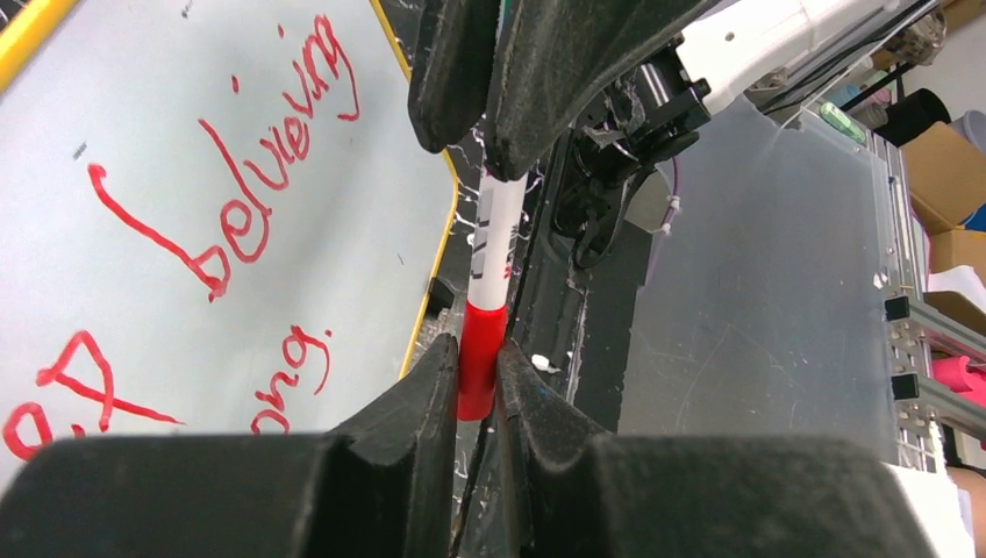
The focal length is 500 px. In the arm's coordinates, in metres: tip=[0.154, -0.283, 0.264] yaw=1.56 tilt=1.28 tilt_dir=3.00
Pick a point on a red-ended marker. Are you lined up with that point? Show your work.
Red-ended marker: pixel (501, 194)
Where the gripper would land, going straight down: (475, 343)
Error right in the image ≈ -0.016 m, ignoring height (the point only appears right of the landing spot because of the viewpoint)
Error up in the image ≈ 0.016 m
Image right, in the arm's axes = (cos(yaw), sin(yaw)) = (cos(1.56), sin(1.56)) = (0.011, 1.000)
Image up, in the arm's axes = (-sin(yaw), cos(yaw)) = (-1.000, 0.011)
Move = error right · image right + error up · image up = -0.016 · (0.011, 1.000) + 0.016 · (-1.000, 0.011) = (-0.016, -0.016) m
Target = tip + move = (0.154, -0.283) + (-0.016, -0.016) = (0.138, -0.299) m
Length of the move = √((-0.016)² + (-0.016)²) = 0.023 m
Lined up (within 0.02 m)? 0.023 ≥ 0.02, so no
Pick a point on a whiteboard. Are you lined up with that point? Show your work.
Whiteboard: pixel (227, 208)
Where the gripper would land, going straight down: (475, 343)
Error right in the image ≈ -0.081 m
Error up in the image ≈ 0.063 m
Image right, in the arm's axes = (cos(yaw), sin(yaw)) = (cos(1.56), sin(1.56)) = (0.011, 1.000)
Image up, in the arm's axes = (-sin(yaw), cos(yaw)) = (-1.000, 0.011)
Move = error right · image right + error up · image up = -0.081 · (0.011, 1.000) + 0.063 · (-1.000, 0.011) = (-0.064, -0.080) m
Target = tip + move = (0.154, -0.283) + (-0.064, -0.080) = (0.090, -0.363) m
Length of the move = √((-0.064)² + (-0.080)²) = 0.102 m
Lined up (within 0.02 m)? 0.102 ≥ 0.02, so no
